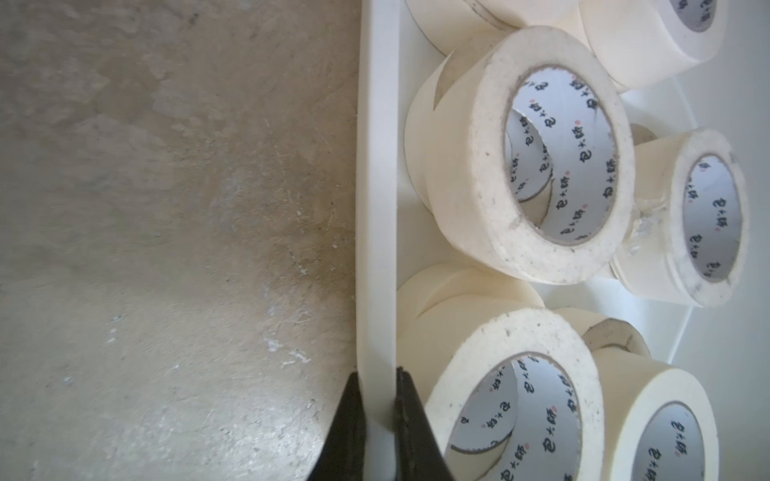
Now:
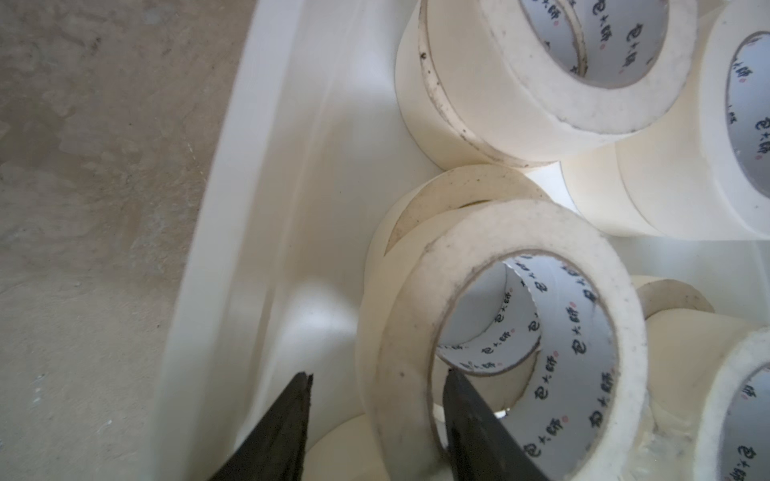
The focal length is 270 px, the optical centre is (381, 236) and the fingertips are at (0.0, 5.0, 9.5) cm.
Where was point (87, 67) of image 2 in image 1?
[184, 38]
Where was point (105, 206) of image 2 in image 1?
[189, 165]
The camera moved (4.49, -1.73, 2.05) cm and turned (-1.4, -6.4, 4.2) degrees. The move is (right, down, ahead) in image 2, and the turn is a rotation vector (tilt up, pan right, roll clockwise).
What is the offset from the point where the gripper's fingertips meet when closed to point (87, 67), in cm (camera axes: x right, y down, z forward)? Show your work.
Same point in image 1: (184, 38)
Lens distortion: small
Without the rotation = (184, 38) rotated by (1.4, 6.4, -4.2) degrees = (211, 56)
Disparity in x = 211 - 87 = 124 px
Pixels from centre = 211 - 381 = -170 px
Depth = (focal length · move right - pixels from centre · move ahead) / disparity = (270 · 4.49 - (-170) · 2.05) / 124 = (1212.3 - (-348.5)) / 124 = 1560.8 / 124 = 12.6 cm
Right of the camera ≈ -13.8 cm
Down from the camera ≈ -7.4 cm
Offset = (right, down, depth) - fingertips = (-13.8, -7.4, 12.6) - (0.0, 5.0, 9.5) = (-13.8, -12.4, 3.1) cm
Between the fingers? no
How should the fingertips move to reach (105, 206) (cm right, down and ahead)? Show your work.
Same point in image 1: (189, 165)
Lens distortion: small
Without the rotation = (189, 165) rotated by (1.4, 6.4, -4.2) degrees = (226, 175)
Disparity in x = 226 - 105 = 121 px
Pixels from centre = 226 - 381 = -155 px
Depth = (focal length · move right - pixels from centre · move ahead) / disparity = (270 · 4.49 - (-155) · 2.05) / 121 = (1212.3 - (-317.75)) / 121 = 1530.05 / 121 = 12.6 cm
Right of the camera = (x - centre x) · depth / focal length = (105 - 381) · 12.6 / 270 = -12.9 cm
Down from the camera = (y - centre y) · depth / focal length = (206 - 236) · 12.6 / 270 = -1.4 cm
Offset = (right, down, depth) - fingertips = (-12.9, -1.4, 12.6) - (0.0, 5.0, 9.5) = (-12.9, -6.4, 3.1) cm
Between the fingers? no
